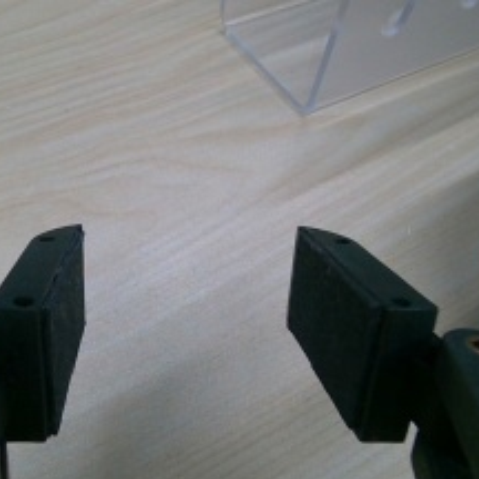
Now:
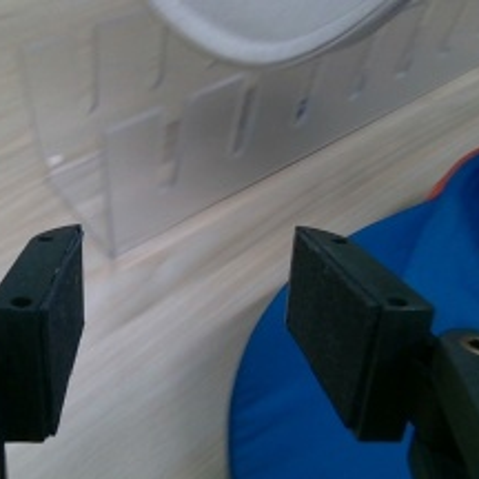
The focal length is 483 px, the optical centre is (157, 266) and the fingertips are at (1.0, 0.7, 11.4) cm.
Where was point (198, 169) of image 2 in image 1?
[428, 22]
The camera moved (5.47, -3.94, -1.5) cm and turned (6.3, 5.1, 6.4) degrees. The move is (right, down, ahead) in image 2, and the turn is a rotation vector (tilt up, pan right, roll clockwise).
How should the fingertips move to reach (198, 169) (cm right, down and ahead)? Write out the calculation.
Same point in image 1: (428, 22)
Lens distortion: small
Corrected for the turn = (428, 22) rotated by (-6.3, -5.1, -6.4) degrees = (340, 70)
Parallax in x = 340 - 198 = 142 px
Pixels from centre = 340 - 157 = 183 px
Depth = (focal length * move right - pixels from centre * move ahead) / parallax = (483 * 5.47 - 183 * (-1.5)) / 142 = (2642.01 - (-274.5)) / 142 = 2916.51 / 142 = 20.5 cm
Right of the camera = (x - centre x) * depth / focal length = (198 - 157) * 20.5 / 483 = 1.7 cm
Down from the camera = (y - centre y) * depth / focal length = (169 - 266) * 20.5 / 483 = -4.1 cm
Offset = (right, down, depth) - fingertips = (1.7, -4.1, 20.5) - (1.0, 0.7, 11.4) = (0.7, -4.8, 9.1) cm
If I closed now, would that point be between the fingertips? no
